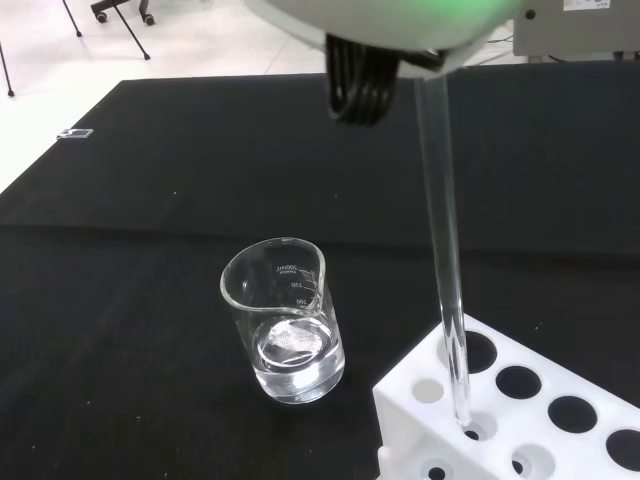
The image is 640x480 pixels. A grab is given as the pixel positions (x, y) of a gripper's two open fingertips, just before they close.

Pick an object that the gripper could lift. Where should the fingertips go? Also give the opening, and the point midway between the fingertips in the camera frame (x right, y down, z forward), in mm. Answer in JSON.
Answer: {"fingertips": [[423, 375], [497, 380]], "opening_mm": 30, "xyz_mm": [59, 59, 263]}

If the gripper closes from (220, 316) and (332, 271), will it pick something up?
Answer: Yes

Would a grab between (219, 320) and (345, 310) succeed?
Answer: Yes

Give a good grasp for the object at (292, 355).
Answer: [[216, 324], [346, 284]]

